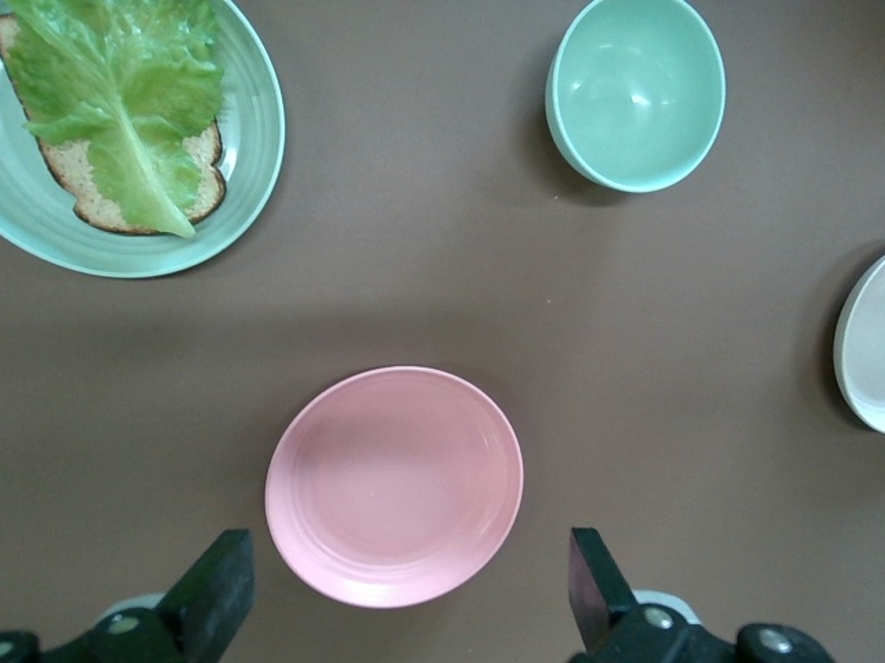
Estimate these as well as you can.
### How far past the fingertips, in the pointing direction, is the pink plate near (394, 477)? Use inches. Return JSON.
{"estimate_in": 10.3}

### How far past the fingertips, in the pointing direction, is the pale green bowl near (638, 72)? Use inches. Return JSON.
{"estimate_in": 10.1}

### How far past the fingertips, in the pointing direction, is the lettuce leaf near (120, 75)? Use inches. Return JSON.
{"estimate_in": 6.4}

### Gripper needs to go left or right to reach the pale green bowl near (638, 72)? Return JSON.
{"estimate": "right"}

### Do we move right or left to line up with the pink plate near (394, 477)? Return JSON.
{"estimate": "left"}

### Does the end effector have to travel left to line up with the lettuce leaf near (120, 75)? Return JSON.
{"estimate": true}

